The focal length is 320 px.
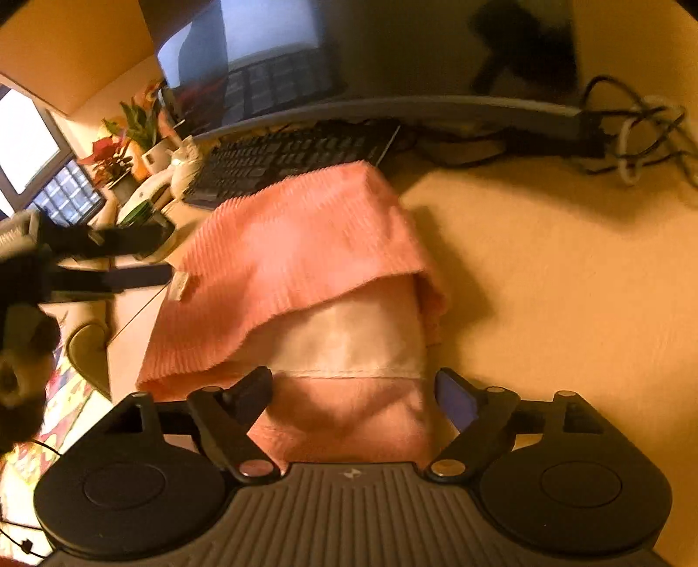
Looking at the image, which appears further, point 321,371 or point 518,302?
point 518,302

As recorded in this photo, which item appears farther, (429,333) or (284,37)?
(284,37)

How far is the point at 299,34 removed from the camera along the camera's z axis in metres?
0.21

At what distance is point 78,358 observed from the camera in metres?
0.30

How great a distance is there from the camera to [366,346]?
129 millimetres

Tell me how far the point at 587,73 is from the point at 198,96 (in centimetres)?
54.7

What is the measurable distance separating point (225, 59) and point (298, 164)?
184 mm

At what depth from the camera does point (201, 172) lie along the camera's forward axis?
0.51 meters

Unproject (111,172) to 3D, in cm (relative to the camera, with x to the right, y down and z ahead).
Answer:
(-73.2, -36.0, 73.4)

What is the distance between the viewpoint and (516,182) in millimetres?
254

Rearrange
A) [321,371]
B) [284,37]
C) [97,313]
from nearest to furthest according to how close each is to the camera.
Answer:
[321,371] < [284,37] < [97,313]

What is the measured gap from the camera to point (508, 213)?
23.2 centimetres

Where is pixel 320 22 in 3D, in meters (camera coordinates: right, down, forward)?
(-0.027, -0.211, 0.189)

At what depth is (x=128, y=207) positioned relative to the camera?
0.62 m

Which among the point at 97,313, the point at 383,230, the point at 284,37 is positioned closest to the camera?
the point at 383,230

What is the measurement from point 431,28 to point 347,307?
0.553 ft

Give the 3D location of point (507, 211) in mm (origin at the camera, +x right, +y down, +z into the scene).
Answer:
(121, -64, 235)

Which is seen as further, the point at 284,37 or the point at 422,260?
the point at 284,37

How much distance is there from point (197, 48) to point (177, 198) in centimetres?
32.5

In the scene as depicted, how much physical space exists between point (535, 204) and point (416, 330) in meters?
0.17

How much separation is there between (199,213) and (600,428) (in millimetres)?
552

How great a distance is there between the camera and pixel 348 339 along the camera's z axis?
0.428ft

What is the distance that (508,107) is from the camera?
5.78 inches
